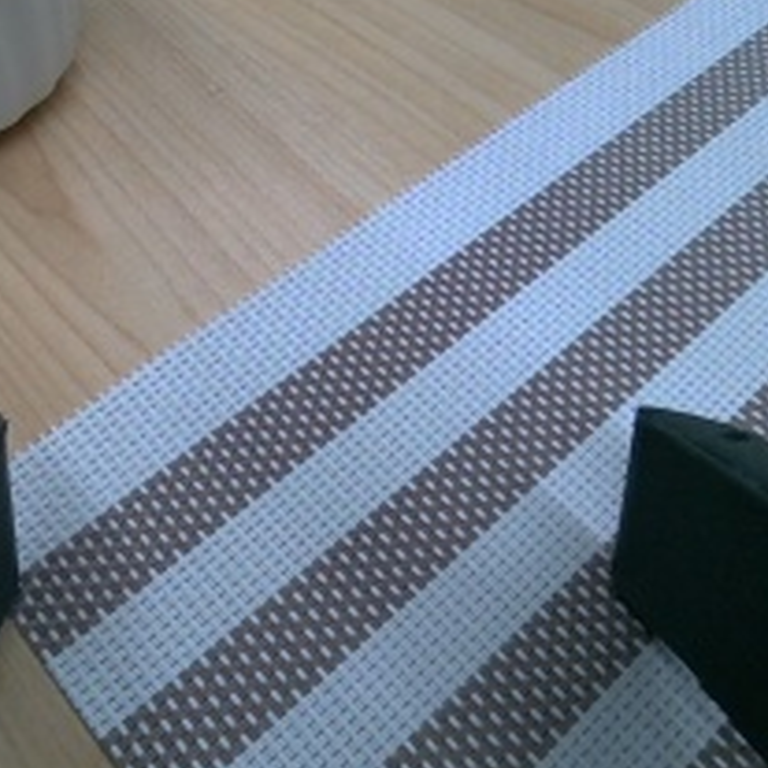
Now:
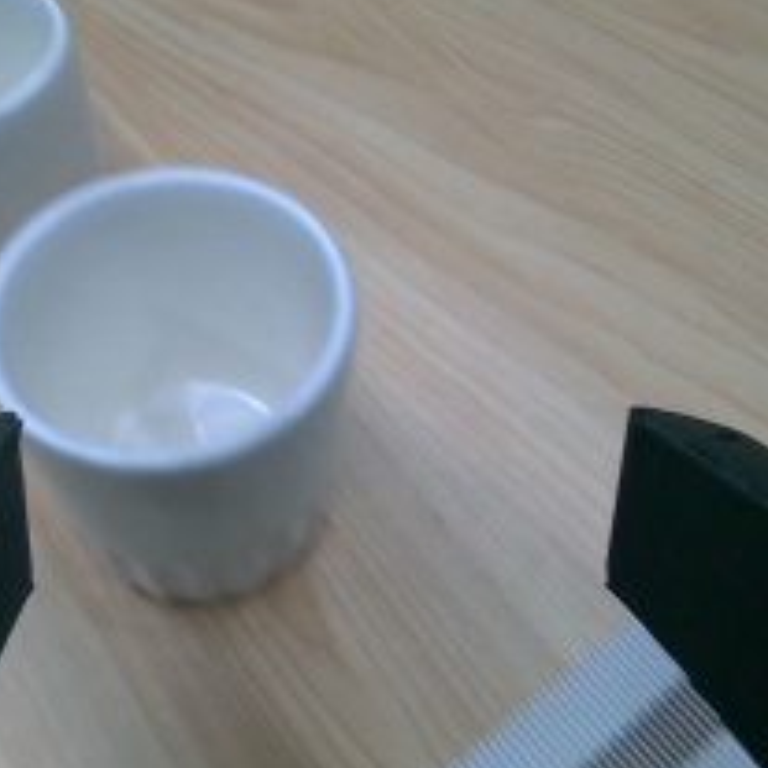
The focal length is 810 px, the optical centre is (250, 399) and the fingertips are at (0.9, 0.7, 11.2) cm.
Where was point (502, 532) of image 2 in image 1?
[292, 96]
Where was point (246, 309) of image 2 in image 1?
out of view
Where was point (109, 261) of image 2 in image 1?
out of view
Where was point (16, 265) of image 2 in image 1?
out of view
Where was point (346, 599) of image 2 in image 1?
[91, 166]
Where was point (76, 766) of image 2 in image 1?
out of view
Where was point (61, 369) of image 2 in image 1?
out of view
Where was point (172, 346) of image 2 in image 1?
out of view
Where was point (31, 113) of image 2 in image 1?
out of view
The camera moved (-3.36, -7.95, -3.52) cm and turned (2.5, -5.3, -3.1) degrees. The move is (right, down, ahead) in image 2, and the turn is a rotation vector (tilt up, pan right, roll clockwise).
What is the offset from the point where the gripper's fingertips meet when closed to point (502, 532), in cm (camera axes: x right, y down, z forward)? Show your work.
Same point in image 1: (292, 96)
Lens distortion: small
With the camera's turn undone = (292, 96) rotated by (-2.5, 5.3, 3.1) degrees = (382, 138)
Shift in y = 138 - 532 = -394 px
Pixels from centre = 138 - 399 = -261 px
Depth = (focal length * move down - pixels from centre * move ahead) / shift = (810 * (-7.95) - (-261) * (-3.52)) / (-394) = (-6439.5 - 918.72) / (-394) = -7358.22 / (-394) = 18.7 cm
Right of the camera = (x - centre x) * depth / focal length = (502 - 250) * 18.7 / 810 = 5.8 cm
Down from the camera = (y - centre y) * depth / focal length = (532 - 399) * 18.7 / 810 = 3.1 cm
Offset = (right, down, depth) - fingertips = (5.8, 3.1, 18.7) - (0.9, 0.7, 11.2) = (4.9, 2.4, 7.5) cm
Between the fingers? no
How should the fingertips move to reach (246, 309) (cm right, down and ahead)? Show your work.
Same point in image 1: out of view, so can't triangulate
Depth ~ 17.9 cm
Right of the camera = (x - centre x) * depth / focal length = (246 - 250) * 17.9 / 810 = -0.1 cm
Down from the camera = (y - centre y) * depth / focal length = (309 - 399) * 17.9 / 810 = -2.0 cm
Offset = (right, down, depth) - fingertips = (-0.1, -2.0, 17.9) - (0.9, 0.7, 11.2) = (-1.0, -2.7, 6.7) cm
Between the fingers? no
